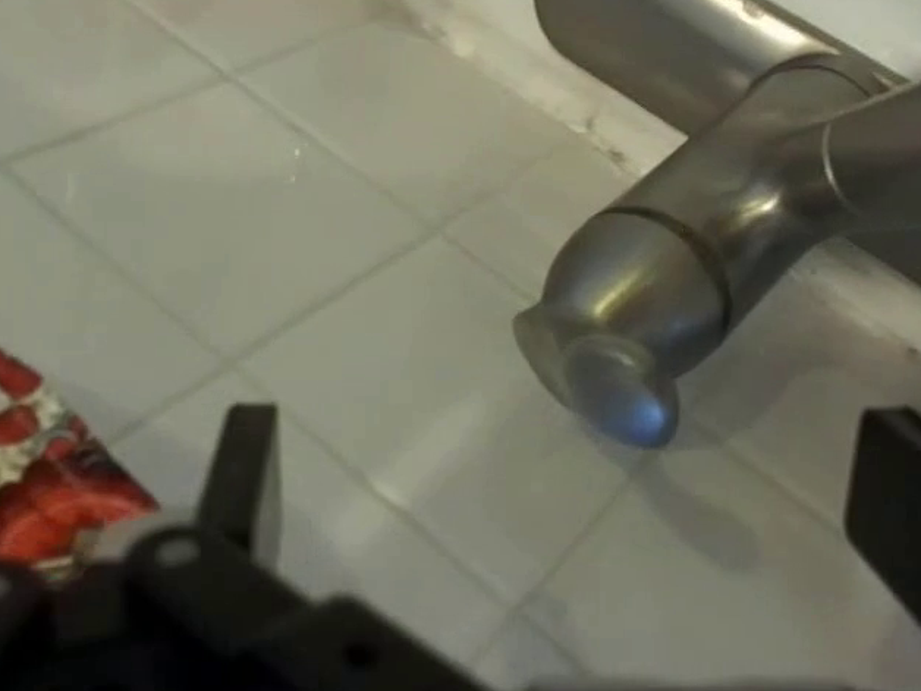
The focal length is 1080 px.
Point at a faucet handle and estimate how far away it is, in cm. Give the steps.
Pixel: (622, 326)
Opposite edges: (572, 410), (687, 239)
Apparent span = sqrt((687 - 572)^2 + (410 - 239)^2) = 206 px
True span ≈ 5.6 cm
Depth = focal length * true span / apparent span = 1080 * 5.6 / 206 = 29.4 cm
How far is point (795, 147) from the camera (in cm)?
28.5
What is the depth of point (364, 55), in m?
0.476
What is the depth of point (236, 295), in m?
0.352
